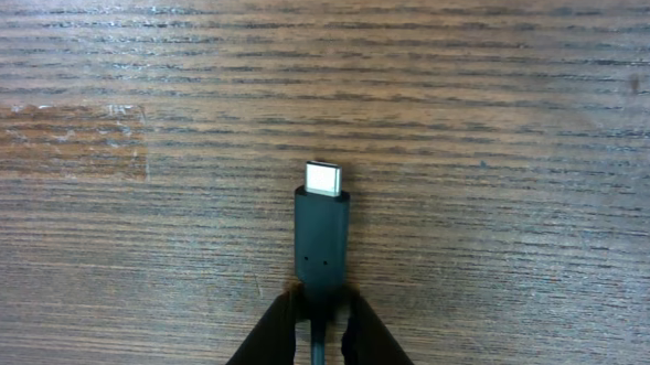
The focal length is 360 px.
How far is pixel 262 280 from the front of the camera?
3.73 inches

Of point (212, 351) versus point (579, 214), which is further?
point (212, 351)

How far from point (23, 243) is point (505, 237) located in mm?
125

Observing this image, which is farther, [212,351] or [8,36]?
[212,351]

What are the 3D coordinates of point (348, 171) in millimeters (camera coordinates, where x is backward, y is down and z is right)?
(-81, -2, 5)

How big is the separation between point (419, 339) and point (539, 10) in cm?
8.3

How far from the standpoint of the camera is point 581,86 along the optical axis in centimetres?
7.0

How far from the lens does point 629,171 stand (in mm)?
76

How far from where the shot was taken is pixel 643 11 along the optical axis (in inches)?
2.55

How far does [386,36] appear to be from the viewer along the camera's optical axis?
70mm

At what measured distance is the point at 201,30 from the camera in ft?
0.234

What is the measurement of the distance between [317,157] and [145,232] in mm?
50

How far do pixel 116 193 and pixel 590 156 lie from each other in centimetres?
10.9

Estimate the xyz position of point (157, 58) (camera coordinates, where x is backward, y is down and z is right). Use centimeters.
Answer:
(-7.4, -2.6, -3.5)

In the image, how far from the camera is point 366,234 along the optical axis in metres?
0.087

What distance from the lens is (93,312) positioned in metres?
0.104

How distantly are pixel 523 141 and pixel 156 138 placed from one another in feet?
0.265

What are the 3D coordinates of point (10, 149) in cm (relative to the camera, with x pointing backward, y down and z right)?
(-8.5, -0.8, -7.6)

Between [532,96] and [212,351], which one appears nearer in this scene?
[532,96]

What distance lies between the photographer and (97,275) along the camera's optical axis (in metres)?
0.098
